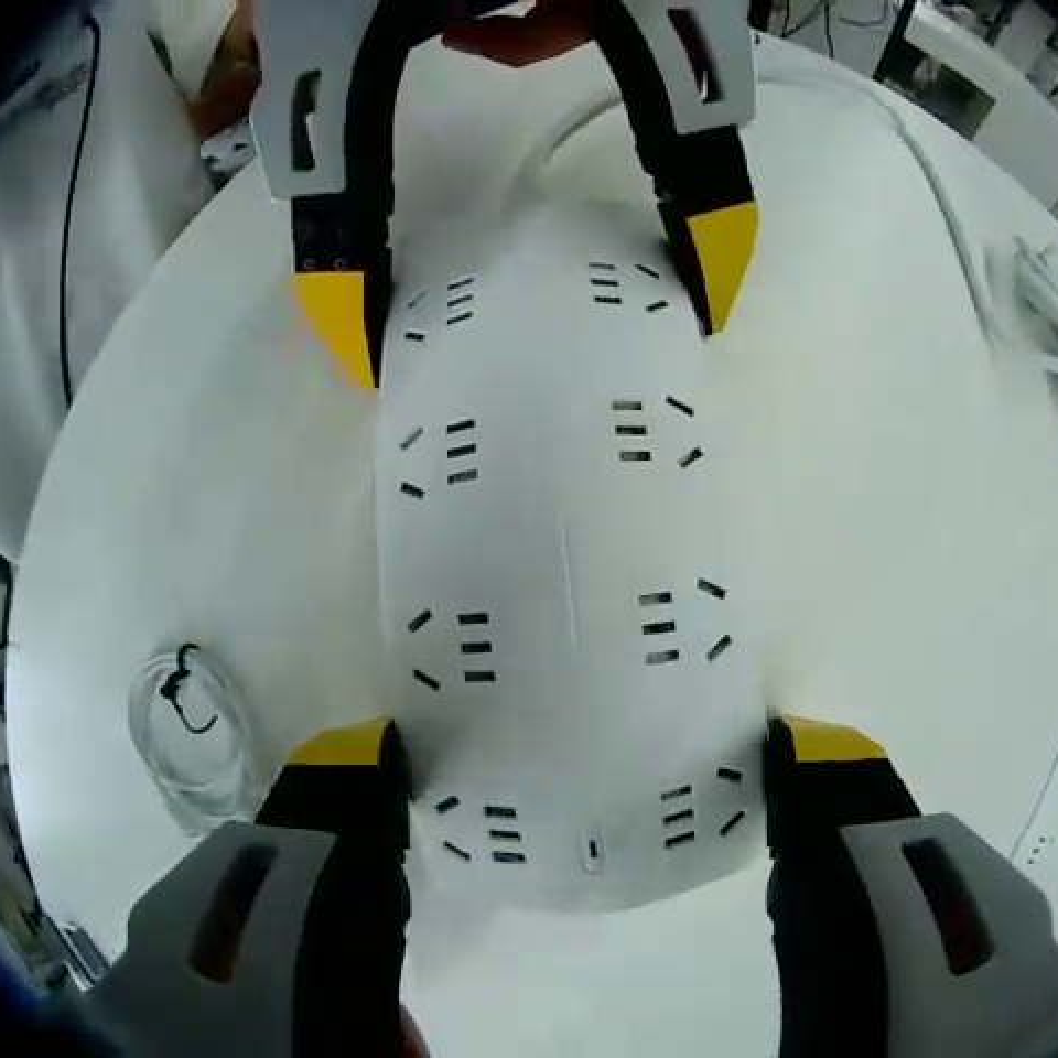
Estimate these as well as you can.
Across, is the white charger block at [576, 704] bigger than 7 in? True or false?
false
